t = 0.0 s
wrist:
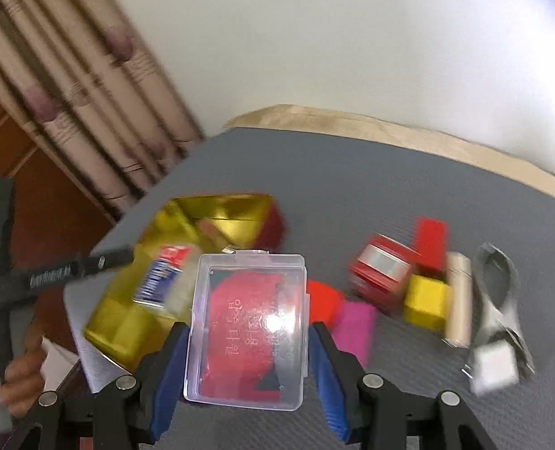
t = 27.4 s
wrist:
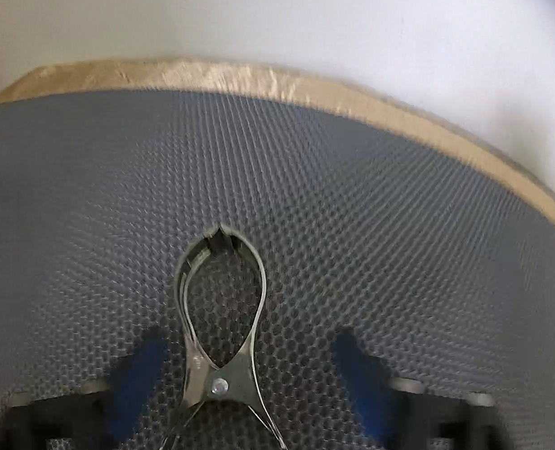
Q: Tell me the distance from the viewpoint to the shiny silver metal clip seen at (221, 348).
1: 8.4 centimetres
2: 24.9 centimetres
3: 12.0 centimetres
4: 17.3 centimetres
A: 3
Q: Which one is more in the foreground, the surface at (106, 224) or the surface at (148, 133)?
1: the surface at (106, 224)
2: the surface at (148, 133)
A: 1
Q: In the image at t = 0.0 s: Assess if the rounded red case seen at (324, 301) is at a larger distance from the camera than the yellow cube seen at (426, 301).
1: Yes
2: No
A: 1
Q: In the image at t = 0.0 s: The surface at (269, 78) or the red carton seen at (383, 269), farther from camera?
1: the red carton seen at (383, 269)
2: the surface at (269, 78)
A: 2
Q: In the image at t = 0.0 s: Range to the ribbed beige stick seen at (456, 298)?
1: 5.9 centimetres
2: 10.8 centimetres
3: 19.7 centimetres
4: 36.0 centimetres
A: 3
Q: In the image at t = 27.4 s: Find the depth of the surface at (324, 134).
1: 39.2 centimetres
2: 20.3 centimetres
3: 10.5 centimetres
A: 2
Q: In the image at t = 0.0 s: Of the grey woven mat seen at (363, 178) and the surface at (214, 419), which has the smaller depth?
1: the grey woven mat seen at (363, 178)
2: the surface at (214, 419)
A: 2
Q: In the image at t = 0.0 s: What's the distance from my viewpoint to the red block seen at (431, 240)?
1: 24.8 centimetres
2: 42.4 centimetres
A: 1
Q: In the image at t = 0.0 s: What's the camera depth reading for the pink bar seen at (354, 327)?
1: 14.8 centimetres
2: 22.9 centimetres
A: 2
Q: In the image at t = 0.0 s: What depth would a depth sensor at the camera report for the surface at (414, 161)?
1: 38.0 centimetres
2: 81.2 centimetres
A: 1
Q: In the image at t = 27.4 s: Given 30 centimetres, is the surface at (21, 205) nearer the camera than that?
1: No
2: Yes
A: 2
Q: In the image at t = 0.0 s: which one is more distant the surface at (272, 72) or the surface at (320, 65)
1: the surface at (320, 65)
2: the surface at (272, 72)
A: 2
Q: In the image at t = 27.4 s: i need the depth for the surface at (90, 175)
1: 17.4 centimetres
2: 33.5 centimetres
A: 1
